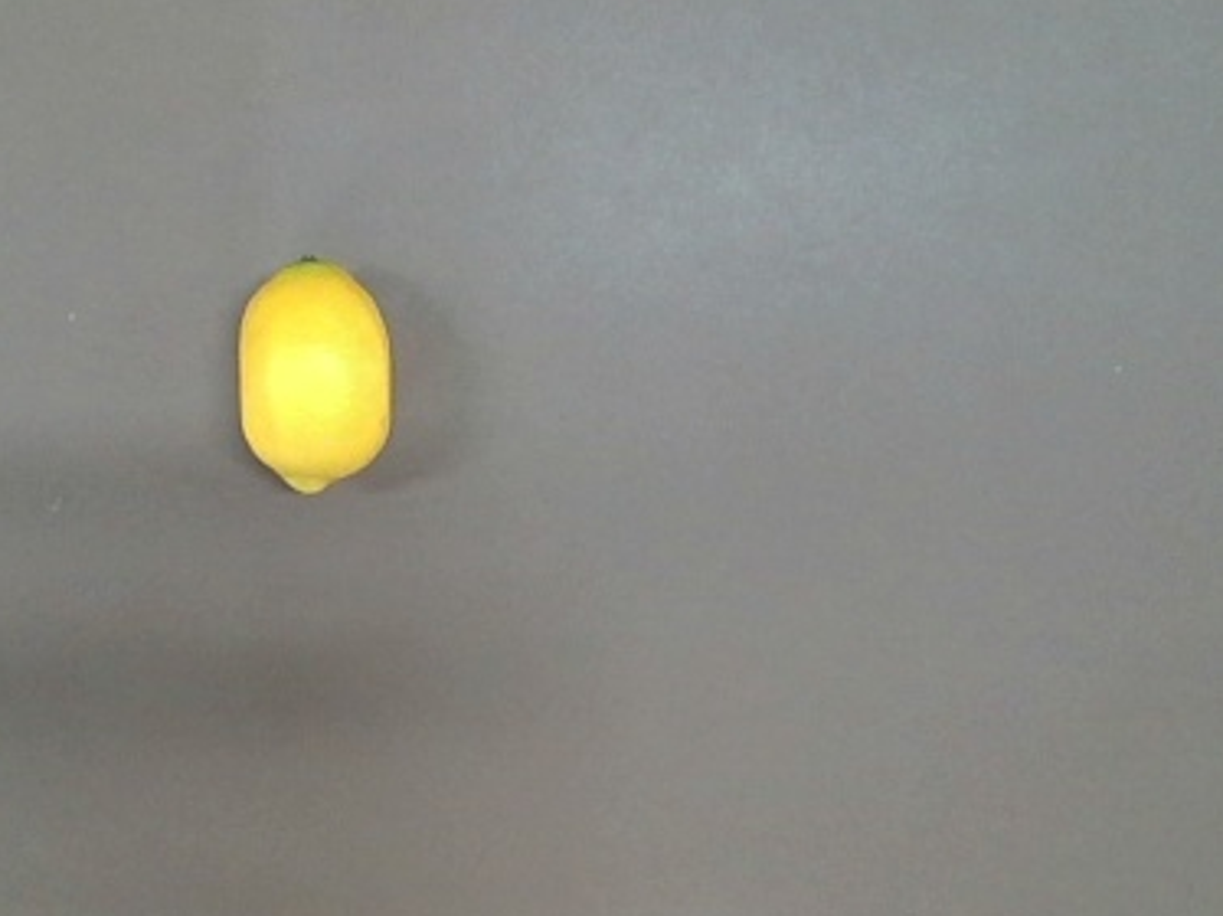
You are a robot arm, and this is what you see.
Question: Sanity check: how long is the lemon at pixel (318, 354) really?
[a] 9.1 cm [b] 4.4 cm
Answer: a

